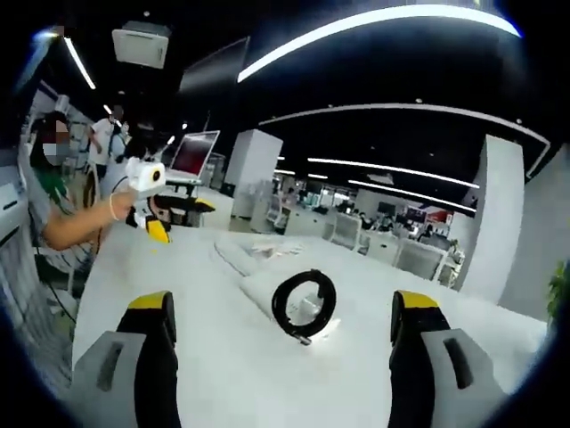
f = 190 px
In three-dimensional space, how far apart are the coil near (x=305, y=302) and the laptop near (x=191, y=156), in m? Number only. 0.862
I need to know which is nearer the camera, the coil near (x=305, y=302) or the strip near (x=254, y=267). coil
If I'm looking through this camera, how far away is the laptop near (x=191, y=156), in m? Number only. 0.833
distance camera the point at (x=212, y=79)
Report lengths in m. Number only. 0.711
Would you say the point at (x=228, y=56) or the point at (x=140, y=200) is farther from the camera? point at (x=228, y=56)
In this picture, how far from the camera is the point at (x=426, y=169), in m? Number only. 3.620
